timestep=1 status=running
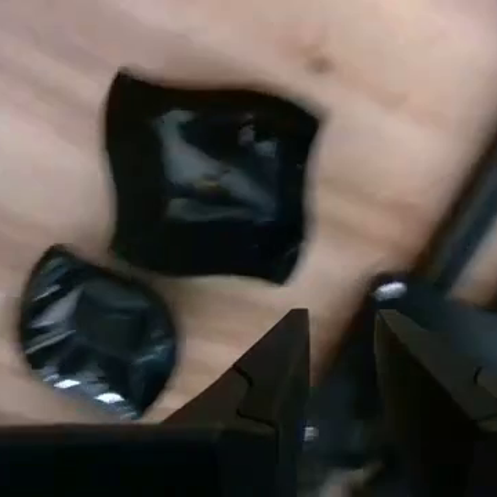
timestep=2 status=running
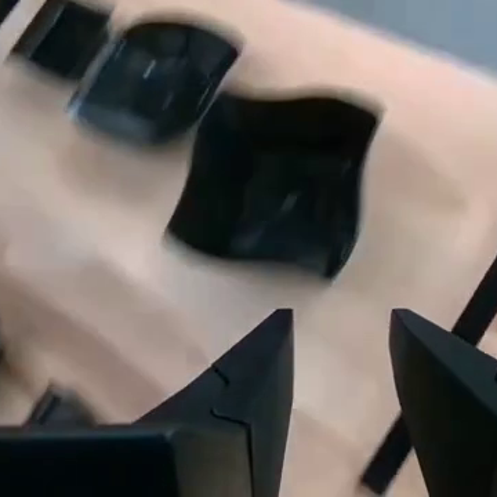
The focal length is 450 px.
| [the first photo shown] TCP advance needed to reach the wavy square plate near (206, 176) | 10.6 centimeters |
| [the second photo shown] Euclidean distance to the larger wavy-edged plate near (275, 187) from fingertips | 12.7 centimeters |
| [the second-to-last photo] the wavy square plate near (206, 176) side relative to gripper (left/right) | left |
